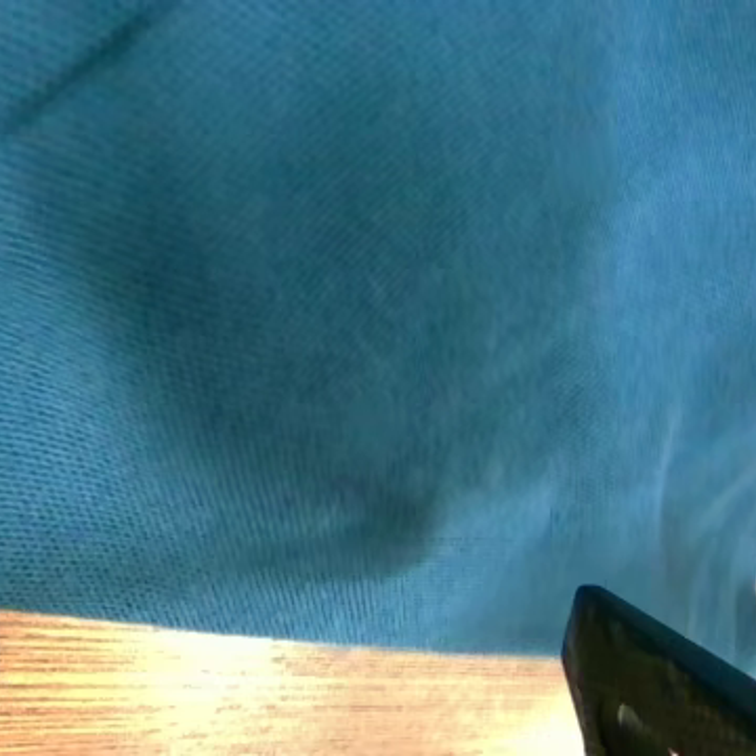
To bring the jaws onto the blue fabric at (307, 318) vertically in the wrist view, the gripper should travel 39 millimetres up.
To be level with the blue fabric, the gripper must still advance 15 millimetres.
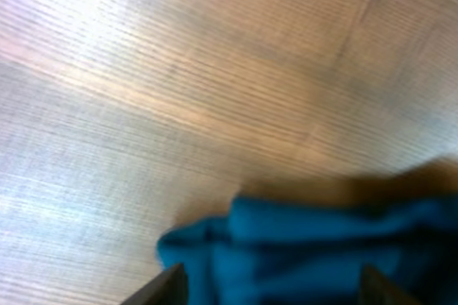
To bring the jaws onto the blue fabric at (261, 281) vertically in the wrist view, the gripper should travel 64 millimetres down.
To be level with the blue fabric, the gripper must still advance 60 millimetres.
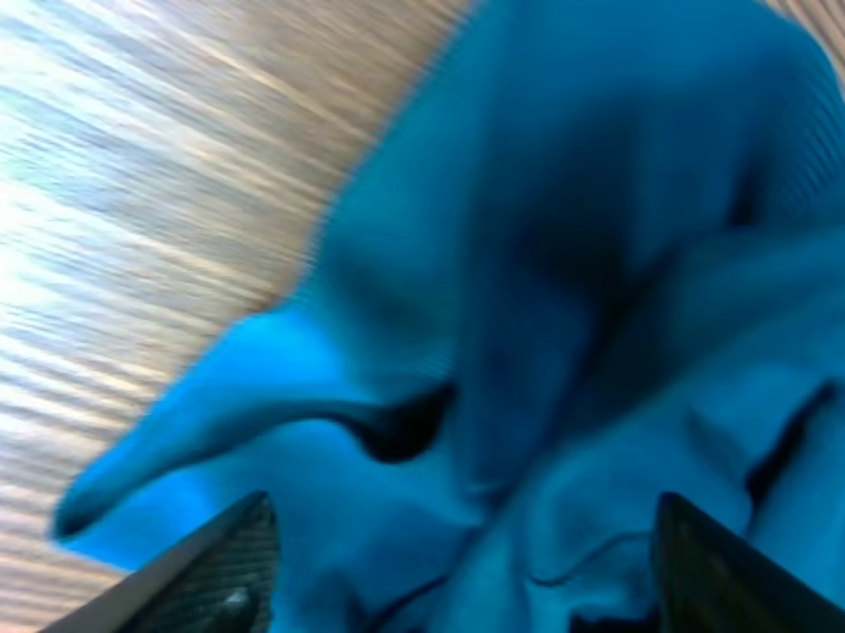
To bring the jaws onto the garment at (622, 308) vertically in the wrist view, the gripper should travel 13 millimetres up.
To be level with the garment, the gripper must still advance 55 millimetres.
